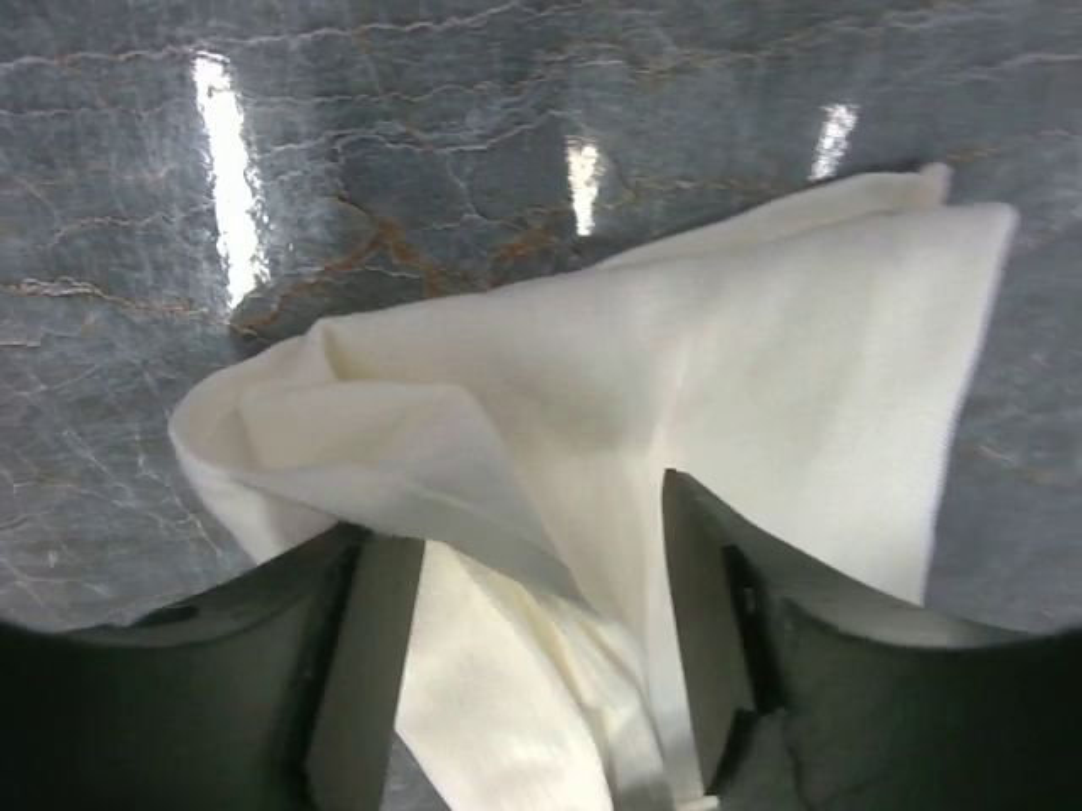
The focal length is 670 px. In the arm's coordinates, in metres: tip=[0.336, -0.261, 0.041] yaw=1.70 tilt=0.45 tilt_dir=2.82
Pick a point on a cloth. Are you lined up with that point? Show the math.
Cloth: at (780, 353)
Spot straight below the gripper: (537, 474)
Error right in the image ≈ 0.059 m
Error up in the image ≈ 0.025 m
Image right, in the arm's axes = (cos(yaw), sin(yaw)) = (cos(1.70), sin(1.70)) = (-0.129, 0.992)
Image up, in the arm's axes = (-sin(yaw), cos(yaw)) = (-0.992, -0.129)
Move = error right * image right + error up * image up = 0.059 * (-0.129, 0.992) + 0.025 * (-0.992, -0.129) = (-0.032, 0.055) m
Goal = tip + move = (0.336, -0.261) + (-0.032, 0.055) = (0.304, -0.206) m
Length of the move = sqrt((-0.032)^2 + 0.055^2) = 0.064 m
Lined up (within 0.02 m)? 0.064 >= 0.02, so no
